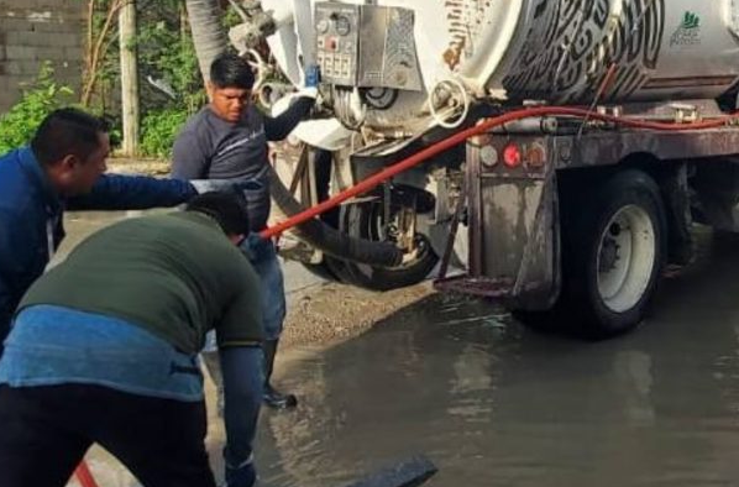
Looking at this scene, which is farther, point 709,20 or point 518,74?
point 709,20

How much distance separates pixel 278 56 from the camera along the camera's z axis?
6.82m

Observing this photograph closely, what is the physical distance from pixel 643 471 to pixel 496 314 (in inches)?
106

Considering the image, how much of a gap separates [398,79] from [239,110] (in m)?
1.35

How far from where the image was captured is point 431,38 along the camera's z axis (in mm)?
6193

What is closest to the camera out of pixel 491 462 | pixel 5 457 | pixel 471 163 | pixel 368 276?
pixel 5 457

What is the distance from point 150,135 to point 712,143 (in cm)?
917

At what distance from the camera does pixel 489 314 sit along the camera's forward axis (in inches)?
301

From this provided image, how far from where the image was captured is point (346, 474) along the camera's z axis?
16.4 ft

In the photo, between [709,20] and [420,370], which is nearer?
[420,370]

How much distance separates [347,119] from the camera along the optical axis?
658 cm

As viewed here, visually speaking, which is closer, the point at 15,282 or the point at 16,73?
the point at 15,282

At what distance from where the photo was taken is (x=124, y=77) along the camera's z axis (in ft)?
48.5

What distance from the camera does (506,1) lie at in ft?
19.6

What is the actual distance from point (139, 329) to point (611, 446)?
3.04 meters

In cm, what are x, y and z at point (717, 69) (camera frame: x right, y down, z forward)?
(241, -121, 808)

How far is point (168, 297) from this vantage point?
9.79 feet

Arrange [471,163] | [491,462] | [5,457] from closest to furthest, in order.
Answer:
[5,457]
[491,462]
[471,163]

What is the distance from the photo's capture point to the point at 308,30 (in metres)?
6.56

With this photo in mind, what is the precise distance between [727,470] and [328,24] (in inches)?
121

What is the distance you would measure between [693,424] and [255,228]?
2.33 meters

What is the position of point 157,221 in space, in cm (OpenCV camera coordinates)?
(-59, -6, 318)

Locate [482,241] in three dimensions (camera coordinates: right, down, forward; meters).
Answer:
(0.61, -0.01, 6.19)
